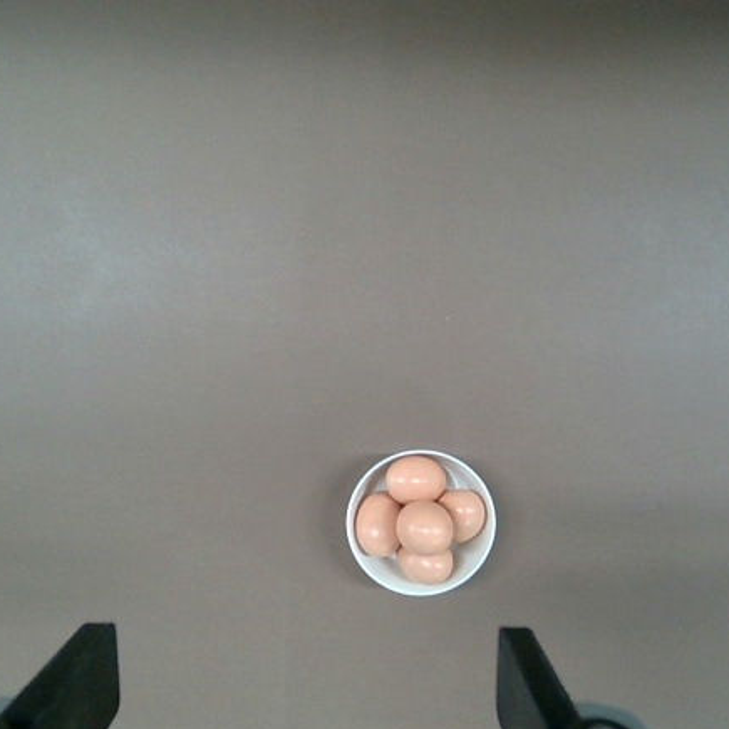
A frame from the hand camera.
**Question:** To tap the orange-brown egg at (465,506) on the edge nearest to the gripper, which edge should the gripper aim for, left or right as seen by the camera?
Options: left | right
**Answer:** left

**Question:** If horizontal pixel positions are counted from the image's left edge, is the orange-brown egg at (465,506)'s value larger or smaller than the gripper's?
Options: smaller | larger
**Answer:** larger

